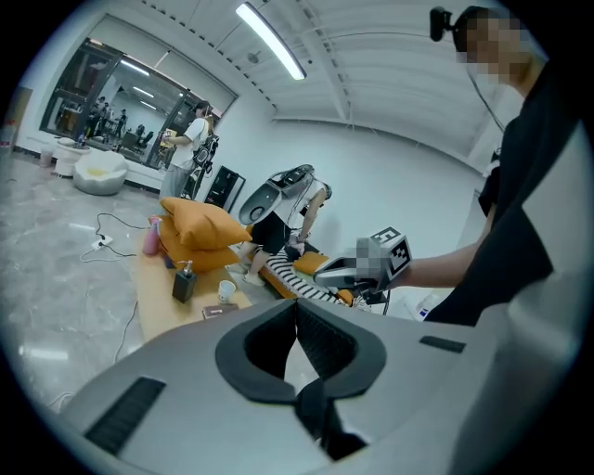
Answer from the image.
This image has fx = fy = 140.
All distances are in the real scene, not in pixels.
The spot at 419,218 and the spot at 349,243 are 3 ft apart.
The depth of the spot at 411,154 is 5 ft.
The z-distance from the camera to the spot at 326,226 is 6 ft.
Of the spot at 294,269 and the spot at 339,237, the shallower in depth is the spot at 294,269.
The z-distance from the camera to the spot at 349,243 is 6 ft.
